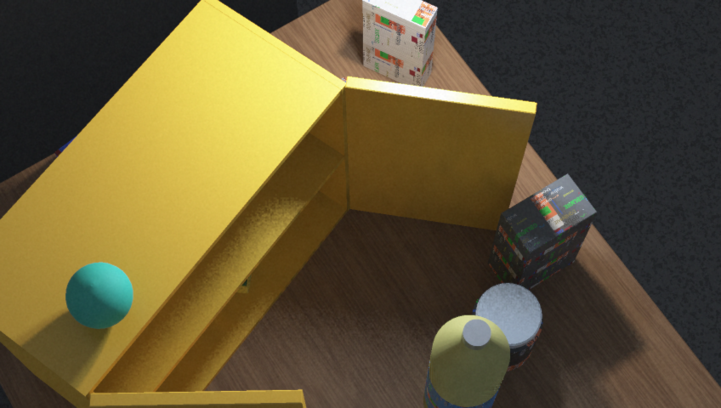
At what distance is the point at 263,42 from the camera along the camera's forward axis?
1334mm

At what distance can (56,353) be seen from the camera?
47.02 inches

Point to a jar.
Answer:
[513,318]

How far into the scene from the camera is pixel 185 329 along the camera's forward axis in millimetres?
1384

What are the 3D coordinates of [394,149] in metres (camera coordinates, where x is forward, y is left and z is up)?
(1.437, -0.042, 0.067)

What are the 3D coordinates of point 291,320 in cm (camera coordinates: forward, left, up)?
(157.9, 9.3, -15.6)

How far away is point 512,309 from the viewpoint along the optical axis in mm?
1459

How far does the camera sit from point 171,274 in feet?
4.023

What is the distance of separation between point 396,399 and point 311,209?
289 mm

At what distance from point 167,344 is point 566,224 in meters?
0.501

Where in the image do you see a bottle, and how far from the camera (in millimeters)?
[466,364], 1278 millimeters

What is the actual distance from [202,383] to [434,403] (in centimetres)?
31.5

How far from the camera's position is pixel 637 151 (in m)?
2.631

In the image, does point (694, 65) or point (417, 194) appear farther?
point (694, 65)

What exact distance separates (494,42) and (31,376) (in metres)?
1.531

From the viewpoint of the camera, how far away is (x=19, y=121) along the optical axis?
2213 mm

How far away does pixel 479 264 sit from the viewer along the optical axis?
5.273ft

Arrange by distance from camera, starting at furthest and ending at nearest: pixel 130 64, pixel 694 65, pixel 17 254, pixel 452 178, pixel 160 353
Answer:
pixel 694 65
pixel 130 64
pixel 452 178
pixel 160 353
pixel 17 254

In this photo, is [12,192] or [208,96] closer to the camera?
[208,96]
